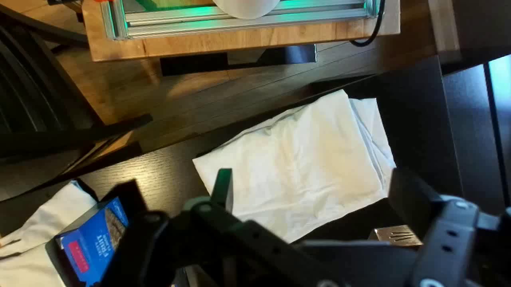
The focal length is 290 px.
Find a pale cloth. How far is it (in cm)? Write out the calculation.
Position in the image: (309, 160)
Edge pixels: (277, 116), (327, 222)
Size in pixels = √((327 - 277)² + (222 - 116)²) = 117 px
Physical size ≈ 24.7 cm
Distance = focal length × physical size / size in pixels = 290 × 24.7 / 117 = 61.2 cm
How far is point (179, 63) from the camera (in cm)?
131.4
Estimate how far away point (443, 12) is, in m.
1.32
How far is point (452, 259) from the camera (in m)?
0.08
